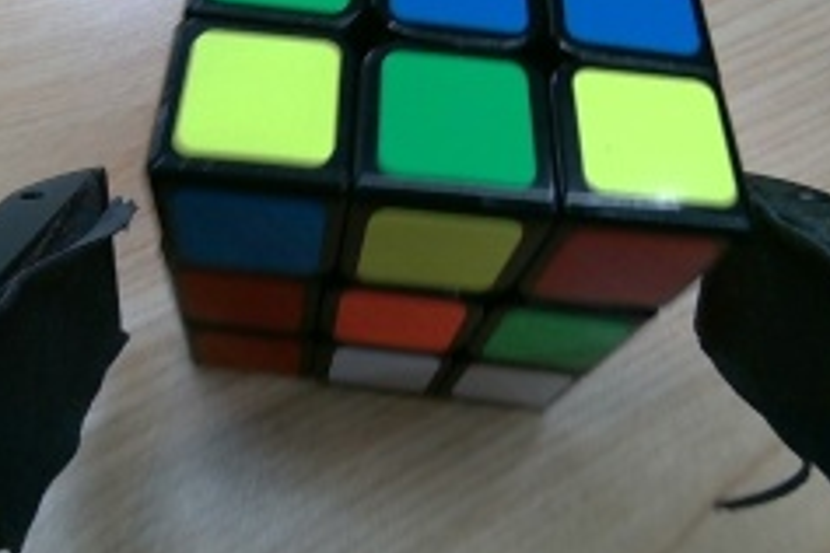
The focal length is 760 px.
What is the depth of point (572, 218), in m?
0.07
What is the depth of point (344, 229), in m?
0.07
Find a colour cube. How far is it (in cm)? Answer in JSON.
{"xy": [443, 162], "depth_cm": 6.7}
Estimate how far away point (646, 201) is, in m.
0.06
